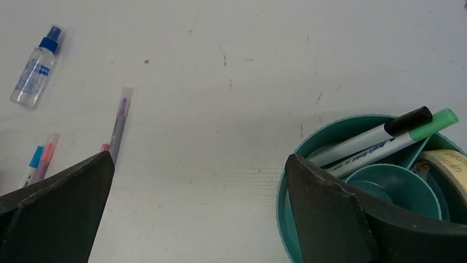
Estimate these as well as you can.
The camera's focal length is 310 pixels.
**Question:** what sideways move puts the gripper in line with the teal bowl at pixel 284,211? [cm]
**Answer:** 6.9 cm to the right, more or less.

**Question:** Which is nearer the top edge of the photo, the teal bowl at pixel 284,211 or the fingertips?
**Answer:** The fingertips are nearer the top of the photo than the teal bowl at pixel 284,211.

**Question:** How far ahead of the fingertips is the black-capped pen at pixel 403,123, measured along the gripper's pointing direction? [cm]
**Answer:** 6.7 cm from the fingertips.

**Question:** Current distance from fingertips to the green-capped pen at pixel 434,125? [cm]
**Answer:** Around 17.9 cm to the green-capped pen at pixel 434,125.

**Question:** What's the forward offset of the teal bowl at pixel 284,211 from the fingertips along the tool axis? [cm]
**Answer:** Still 3.3 cm.

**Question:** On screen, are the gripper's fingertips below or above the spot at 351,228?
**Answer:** The gripper's fingertips appear above the spot at 351,228 in the photo.

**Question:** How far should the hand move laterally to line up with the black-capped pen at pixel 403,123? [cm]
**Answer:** Estimate: 14.8 cm to the right.

